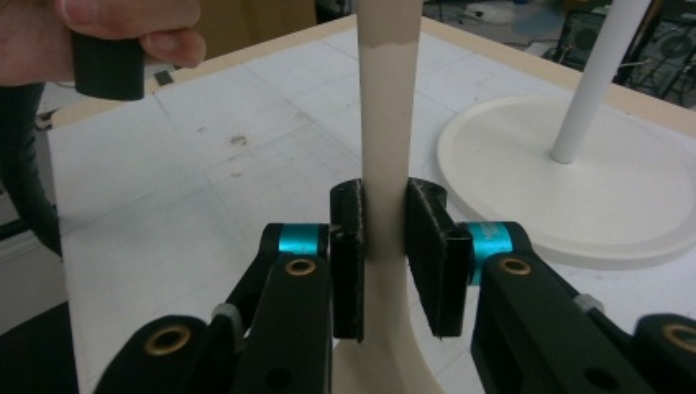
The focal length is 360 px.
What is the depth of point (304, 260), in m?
0.069
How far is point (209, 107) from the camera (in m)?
0.427
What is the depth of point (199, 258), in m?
0.266
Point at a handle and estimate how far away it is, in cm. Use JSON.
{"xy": [107, 61], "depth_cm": 13.4}
